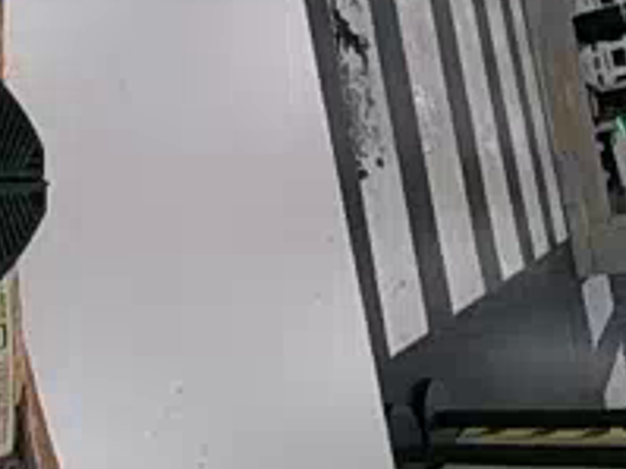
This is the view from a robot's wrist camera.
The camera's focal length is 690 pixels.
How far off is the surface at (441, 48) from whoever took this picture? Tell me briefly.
Approximately 355.4 centimeters.

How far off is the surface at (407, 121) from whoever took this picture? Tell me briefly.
Approximately 293.1 centimeters.

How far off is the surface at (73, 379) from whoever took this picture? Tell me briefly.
Approximately 27.0 centimeters.

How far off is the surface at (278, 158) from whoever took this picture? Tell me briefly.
Approximately 43.3 centimeters.

